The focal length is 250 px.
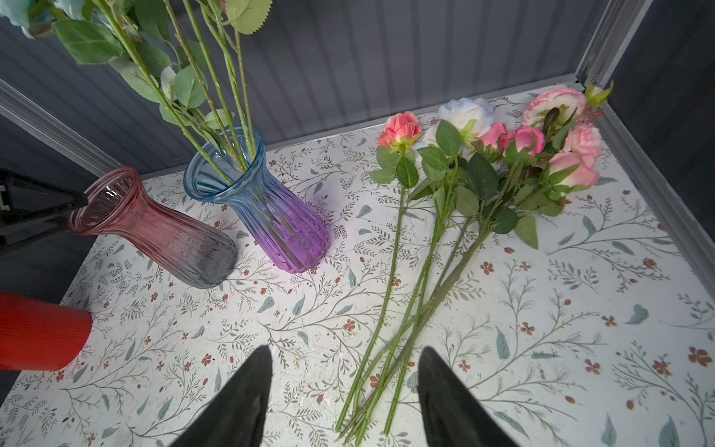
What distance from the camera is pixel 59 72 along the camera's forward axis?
1.744 feet

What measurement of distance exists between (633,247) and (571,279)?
83mm

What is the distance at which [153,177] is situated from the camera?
2.366 feet

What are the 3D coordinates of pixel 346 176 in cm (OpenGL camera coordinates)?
(0.4, 7.9, -51.1)

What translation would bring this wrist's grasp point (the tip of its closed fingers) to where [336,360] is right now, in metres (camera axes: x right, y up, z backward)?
(-0.010, -0.136, -0.255)

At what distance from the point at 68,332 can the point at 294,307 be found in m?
0.455

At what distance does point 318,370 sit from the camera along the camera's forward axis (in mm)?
350

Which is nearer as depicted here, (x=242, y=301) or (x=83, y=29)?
(x=83, y=29)

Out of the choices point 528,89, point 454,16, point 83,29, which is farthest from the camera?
point 528,89

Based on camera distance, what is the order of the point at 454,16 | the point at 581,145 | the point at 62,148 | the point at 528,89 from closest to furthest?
1. the point at 581,145
2. the point at 454,16
3. the point at 528,89
4. the point at 62,148

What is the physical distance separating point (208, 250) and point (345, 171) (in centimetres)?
28.6

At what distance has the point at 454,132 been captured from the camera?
0.412 m

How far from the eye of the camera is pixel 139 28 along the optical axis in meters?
0.235

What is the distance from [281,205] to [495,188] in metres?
0.301

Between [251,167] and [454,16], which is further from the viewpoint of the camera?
[454,16]

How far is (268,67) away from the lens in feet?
1.657

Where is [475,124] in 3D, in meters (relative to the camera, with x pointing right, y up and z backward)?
(0.209, 0.138, -0.399)

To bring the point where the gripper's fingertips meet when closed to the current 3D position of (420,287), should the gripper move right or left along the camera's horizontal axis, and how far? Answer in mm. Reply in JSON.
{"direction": "right", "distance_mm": 111}

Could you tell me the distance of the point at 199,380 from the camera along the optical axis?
0.392 meters

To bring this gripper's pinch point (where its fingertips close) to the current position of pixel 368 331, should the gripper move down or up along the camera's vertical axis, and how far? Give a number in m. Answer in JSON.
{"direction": "down", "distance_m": 0.101}

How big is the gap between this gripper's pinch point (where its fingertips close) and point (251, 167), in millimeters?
218

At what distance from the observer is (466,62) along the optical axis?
0.484 meters

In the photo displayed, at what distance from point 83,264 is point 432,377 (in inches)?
34.10

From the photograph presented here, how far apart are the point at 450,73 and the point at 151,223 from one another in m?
0.578

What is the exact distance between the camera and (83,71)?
1.732ft

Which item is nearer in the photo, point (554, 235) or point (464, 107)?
point (554, 235)

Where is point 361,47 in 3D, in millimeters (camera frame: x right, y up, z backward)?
(31, 300, -469)
